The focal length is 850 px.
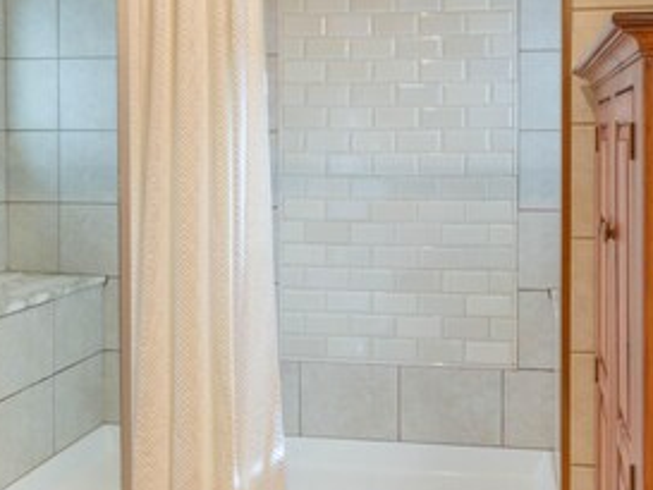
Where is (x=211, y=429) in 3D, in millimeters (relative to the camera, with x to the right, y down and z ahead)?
(-294, 470, 2290)

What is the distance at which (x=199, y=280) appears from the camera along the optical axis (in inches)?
88.3

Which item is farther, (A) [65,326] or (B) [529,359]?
(B) [529,359]

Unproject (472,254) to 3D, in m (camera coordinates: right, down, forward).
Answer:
(0.51, 0.03, 2.98)

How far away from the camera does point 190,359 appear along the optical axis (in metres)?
2.27

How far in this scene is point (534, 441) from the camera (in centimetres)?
305

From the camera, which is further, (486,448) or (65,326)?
(486,448)

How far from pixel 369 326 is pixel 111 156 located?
144cm

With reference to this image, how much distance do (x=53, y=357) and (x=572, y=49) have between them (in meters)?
1.45

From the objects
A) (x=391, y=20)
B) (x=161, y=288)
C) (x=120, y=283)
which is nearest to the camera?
(x=120, y=283)

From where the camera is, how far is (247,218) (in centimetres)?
227

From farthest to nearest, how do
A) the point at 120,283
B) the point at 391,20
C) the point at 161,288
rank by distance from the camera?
the point at 391,20 → the point at 161,288 → the point at 120,283

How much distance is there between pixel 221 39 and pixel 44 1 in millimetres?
462

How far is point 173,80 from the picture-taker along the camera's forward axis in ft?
7.28

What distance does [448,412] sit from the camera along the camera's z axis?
3105mm

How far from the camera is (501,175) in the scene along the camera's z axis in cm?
293

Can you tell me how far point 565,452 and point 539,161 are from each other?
111 centimetres

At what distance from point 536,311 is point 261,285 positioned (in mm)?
1139

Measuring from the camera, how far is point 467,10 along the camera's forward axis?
9.42 feet

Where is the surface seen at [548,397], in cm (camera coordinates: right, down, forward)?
(78, 53, 302)

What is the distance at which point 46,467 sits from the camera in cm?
214

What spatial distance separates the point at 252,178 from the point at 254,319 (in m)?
0.37
